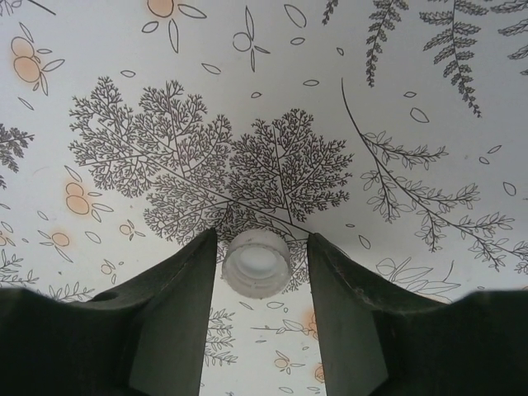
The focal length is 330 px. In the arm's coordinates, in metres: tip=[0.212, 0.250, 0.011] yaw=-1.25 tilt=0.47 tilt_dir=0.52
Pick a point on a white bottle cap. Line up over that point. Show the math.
White bottle cap: at (256, 267)
Where the gripper would land: (261, 238)
Offset right in the image ≈ -0.002 m
Offset up in the image ≈ -0.009 m
Image right, in the arm's axes = (cos(yaw), sin(yaw)) = (cos(-1.25), sin(-1.25)) = (0.315, -0.949)
Image up, in the arm's axes = (-sin(yaw), cos(yaw)) = (0.949, 0.315)
Move = offset right · image right + offset up · image up = -0.002 · (0.315, -0.949) + (-0.009) · (0.949, 0.315) = (-0.009, -0.001) m
New position = tip + move = (0.212, 0.250) + (-0.009, -0.001) = (0.203, 0.249) m
Length of the move = √((-0.009)² + (-0.001)²) = 0.009 m
Lined up before the move (within 0.02 m)? 0.009 < 0.02, so yes
